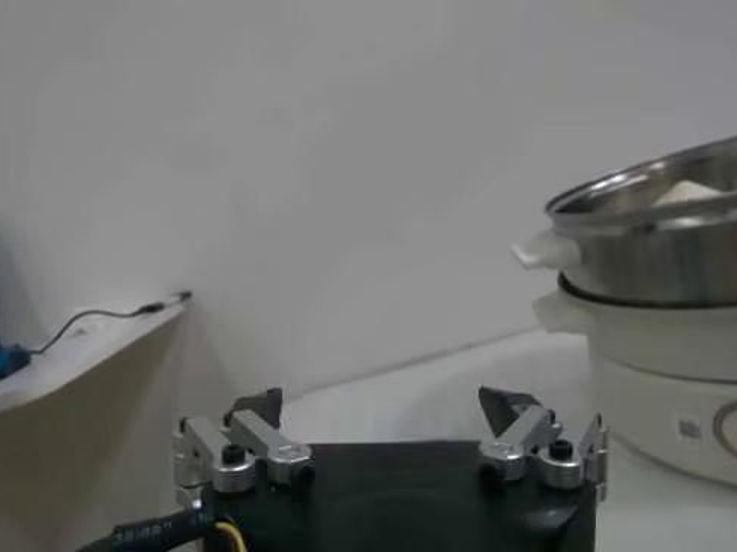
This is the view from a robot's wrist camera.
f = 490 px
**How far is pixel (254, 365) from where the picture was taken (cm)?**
80.8

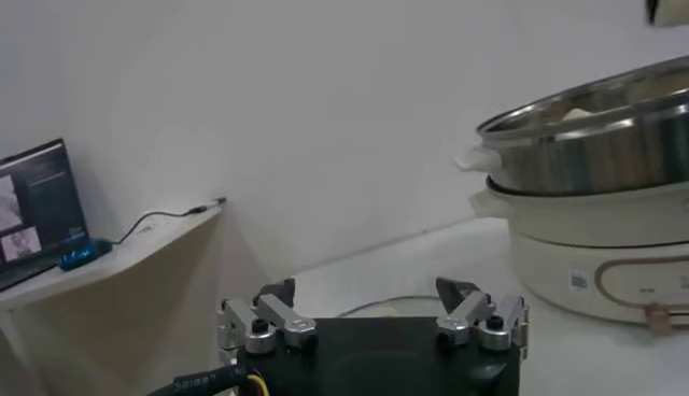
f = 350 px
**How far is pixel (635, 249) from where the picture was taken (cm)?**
31.4

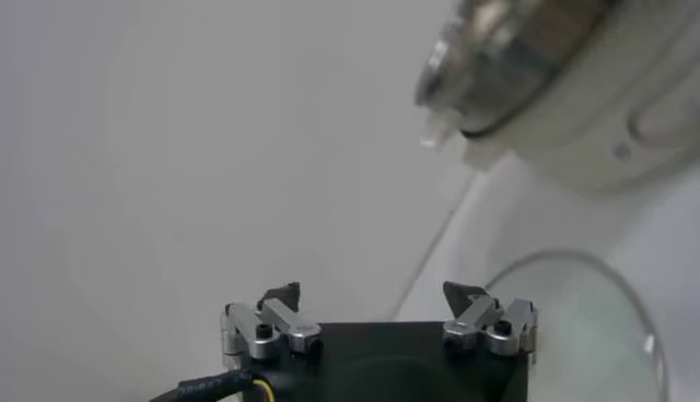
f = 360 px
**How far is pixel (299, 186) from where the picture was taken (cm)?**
71.7

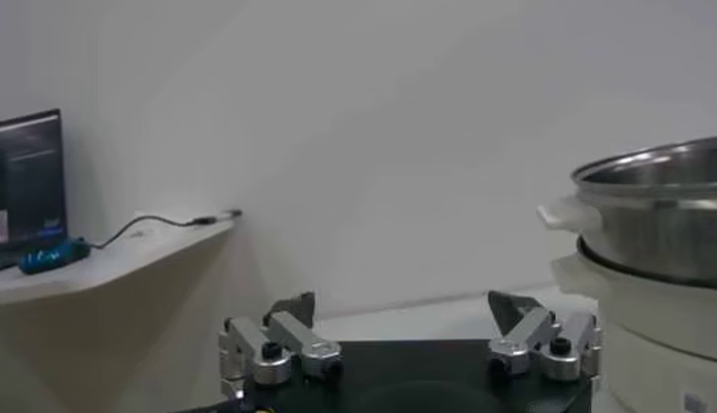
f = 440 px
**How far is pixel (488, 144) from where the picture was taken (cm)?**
70.2

